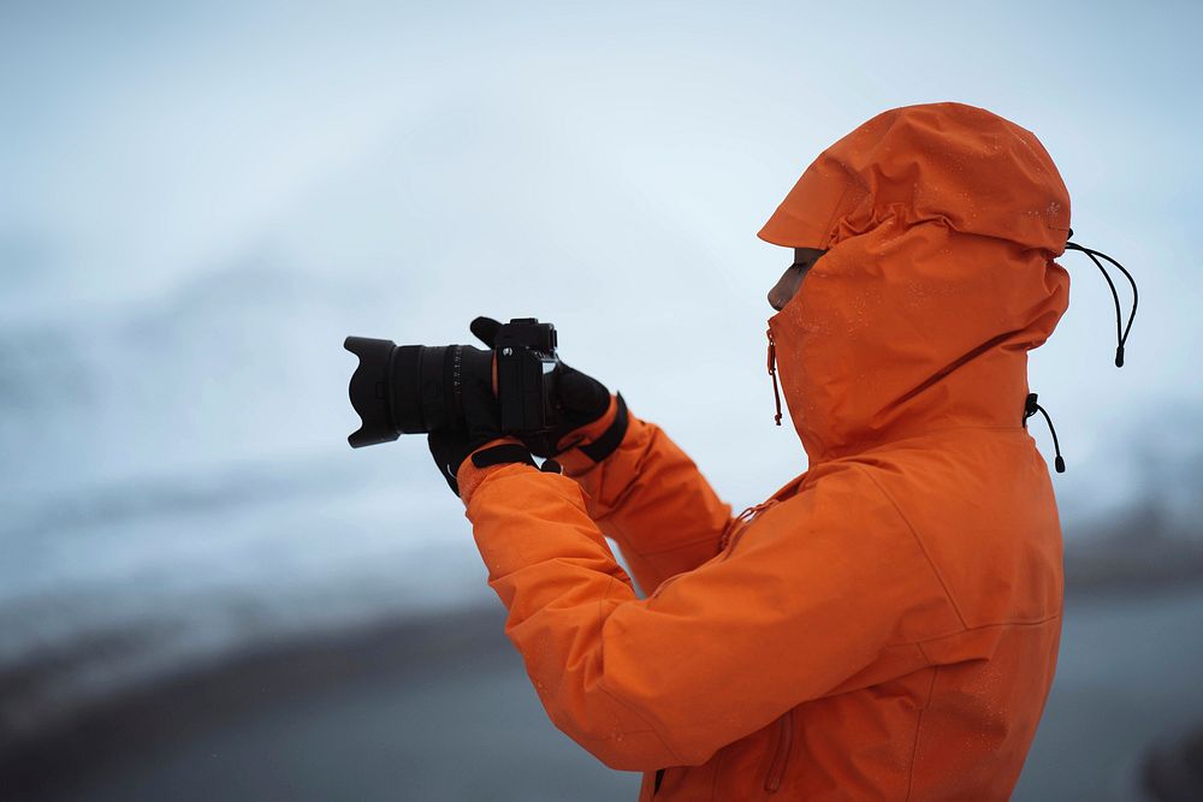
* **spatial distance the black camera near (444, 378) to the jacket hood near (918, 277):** 46 cm
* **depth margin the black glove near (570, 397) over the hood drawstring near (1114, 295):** 21 cm
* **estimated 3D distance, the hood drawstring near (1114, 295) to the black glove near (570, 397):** 52 cm
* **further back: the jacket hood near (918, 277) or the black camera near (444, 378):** The black camera
